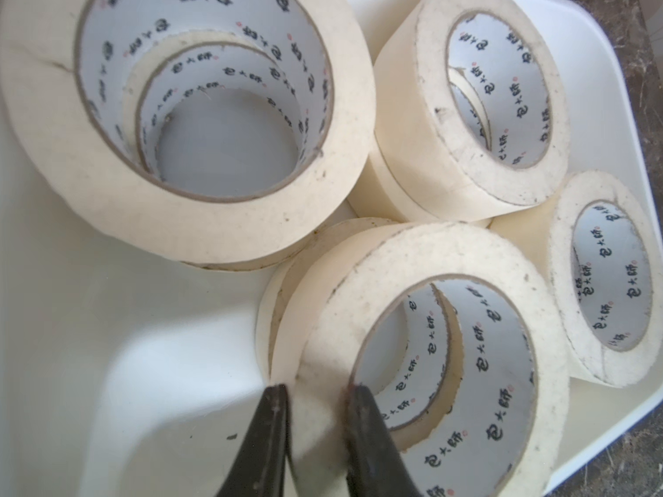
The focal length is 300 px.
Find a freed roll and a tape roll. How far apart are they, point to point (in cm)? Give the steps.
Freed roll: pixel (452, 107), depth ≈ 13.7 cm
Tape roll: pixel (584, 236), depth ≈ 20.8 cm
Offset across the image ≈ 13.8 cm
Depth offset = 20.8 - 13.7 = 7.1 cm
Total distance = √(offset across the image² + depth offset²) = √(13.8² + 7.1²) = 15.5 cm
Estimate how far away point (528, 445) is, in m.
0.110
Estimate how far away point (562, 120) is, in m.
0.172
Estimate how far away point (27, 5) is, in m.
0.084
